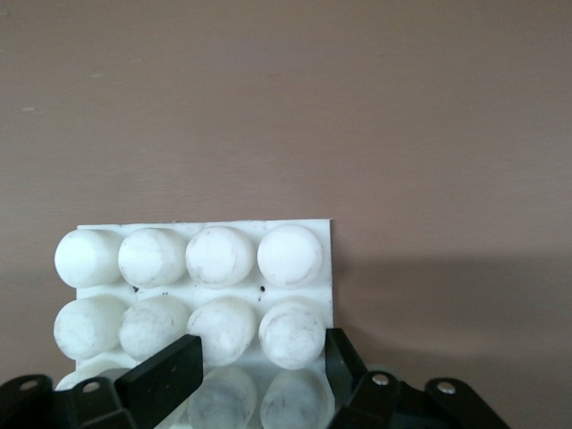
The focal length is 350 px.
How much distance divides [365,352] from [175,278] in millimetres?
93

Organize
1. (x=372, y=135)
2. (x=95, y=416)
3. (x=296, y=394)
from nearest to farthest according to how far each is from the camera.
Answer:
(x=95, y=416), (x=296, y=394), (x=372, y=135)

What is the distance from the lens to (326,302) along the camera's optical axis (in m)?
0.15

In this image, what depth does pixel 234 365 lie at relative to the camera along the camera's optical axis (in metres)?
0.16

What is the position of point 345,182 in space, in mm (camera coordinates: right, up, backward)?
(27, 16, -165)

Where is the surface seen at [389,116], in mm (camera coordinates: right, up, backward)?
(48, 47, -163)

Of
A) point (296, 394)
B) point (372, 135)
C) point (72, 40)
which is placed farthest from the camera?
point (72, 40)

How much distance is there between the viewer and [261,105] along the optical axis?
0.17 metres

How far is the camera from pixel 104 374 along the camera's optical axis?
153 mm

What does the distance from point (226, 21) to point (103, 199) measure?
11.4cm

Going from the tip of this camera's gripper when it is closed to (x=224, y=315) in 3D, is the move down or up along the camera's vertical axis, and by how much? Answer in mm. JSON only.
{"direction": "up", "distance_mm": 18}

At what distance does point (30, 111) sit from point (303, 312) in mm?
188

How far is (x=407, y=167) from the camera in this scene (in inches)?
6.32

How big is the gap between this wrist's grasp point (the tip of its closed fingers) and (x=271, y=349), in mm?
26

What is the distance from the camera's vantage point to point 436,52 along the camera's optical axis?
16.2cm

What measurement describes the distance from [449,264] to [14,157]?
23.6cm

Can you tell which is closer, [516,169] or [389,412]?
[389,412]

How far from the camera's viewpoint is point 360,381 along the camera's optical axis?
0.352ft

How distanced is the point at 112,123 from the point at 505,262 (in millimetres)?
206

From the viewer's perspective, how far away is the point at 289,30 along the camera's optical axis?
17.3cm

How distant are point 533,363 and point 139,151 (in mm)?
211

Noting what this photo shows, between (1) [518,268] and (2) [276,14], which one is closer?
(1) [518,268]

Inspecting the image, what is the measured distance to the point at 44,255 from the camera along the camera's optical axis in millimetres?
187

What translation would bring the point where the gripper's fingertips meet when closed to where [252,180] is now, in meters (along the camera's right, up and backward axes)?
(-0.007, 0.077, -0.008)

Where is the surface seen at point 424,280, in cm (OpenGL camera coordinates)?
(6.2, -2.9, -15.6)

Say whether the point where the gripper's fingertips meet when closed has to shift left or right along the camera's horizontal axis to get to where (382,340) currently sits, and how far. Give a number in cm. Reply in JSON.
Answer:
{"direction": "right", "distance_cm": 5.4}
